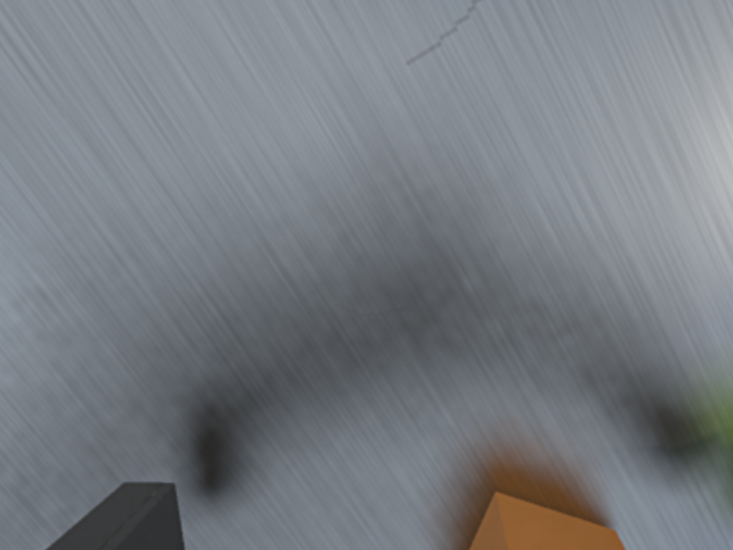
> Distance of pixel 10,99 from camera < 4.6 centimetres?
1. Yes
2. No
2
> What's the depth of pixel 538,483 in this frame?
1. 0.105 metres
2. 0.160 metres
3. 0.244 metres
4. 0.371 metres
1
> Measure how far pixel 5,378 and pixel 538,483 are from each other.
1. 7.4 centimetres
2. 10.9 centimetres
2
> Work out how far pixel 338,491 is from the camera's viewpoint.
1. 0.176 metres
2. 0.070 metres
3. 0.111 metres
3
